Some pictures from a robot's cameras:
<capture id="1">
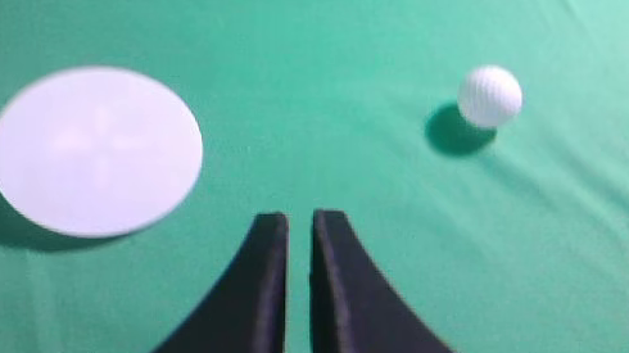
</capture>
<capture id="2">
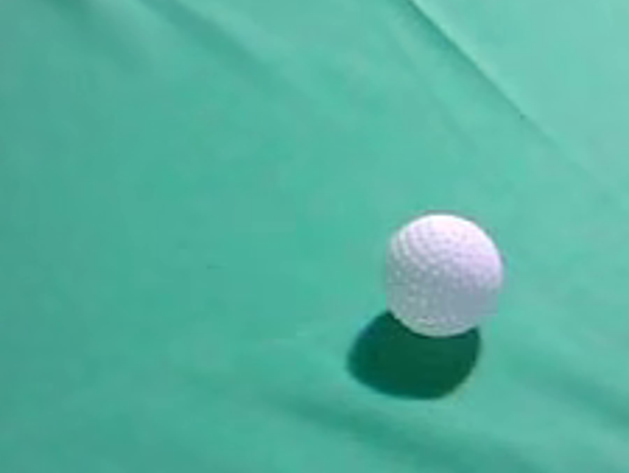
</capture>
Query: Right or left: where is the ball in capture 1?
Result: right
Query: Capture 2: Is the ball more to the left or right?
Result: right
